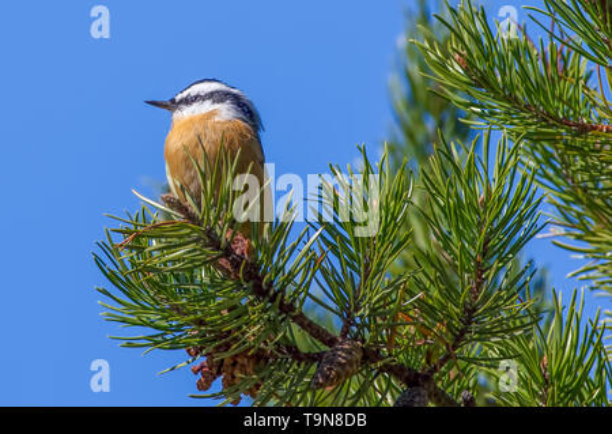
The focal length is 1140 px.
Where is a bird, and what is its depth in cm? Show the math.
Location: (208, 134)
Edge pixels: (192, 83), (248, 236)
Size in the image = √((248 − 192)² + (236 − 83)²) = 163 px
Real size ≈ 7.5 cm
Depth = focal length × real size ÷ size in the image = 1140 × 7.5 ÷ 163 = 52.5 cm
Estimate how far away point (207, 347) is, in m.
0.33
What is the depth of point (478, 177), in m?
0.33
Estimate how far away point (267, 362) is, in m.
0.34
